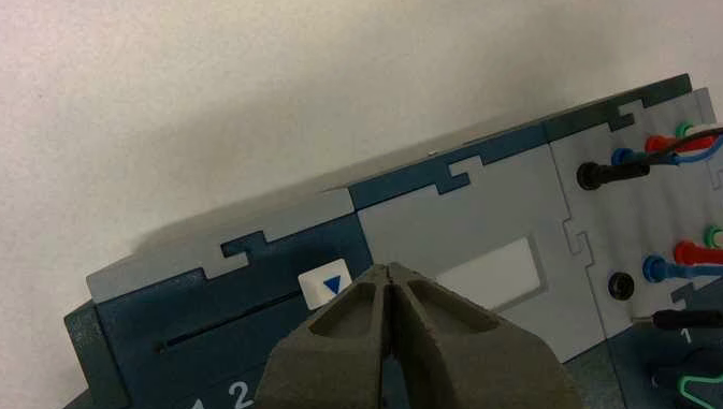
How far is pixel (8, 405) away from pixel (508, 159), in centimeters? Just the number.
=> 26.3
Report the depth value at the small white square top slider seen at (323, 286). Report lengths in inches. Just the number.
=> 6.7
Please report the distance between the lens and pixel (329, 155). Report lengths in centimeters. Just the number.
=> 27.1
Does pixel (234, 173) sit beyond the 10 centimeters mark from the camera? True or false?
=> True.
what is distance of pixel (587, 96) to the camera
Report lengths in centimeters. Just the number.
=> 32.9
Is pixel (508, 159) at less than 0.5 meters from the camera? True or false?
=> True.
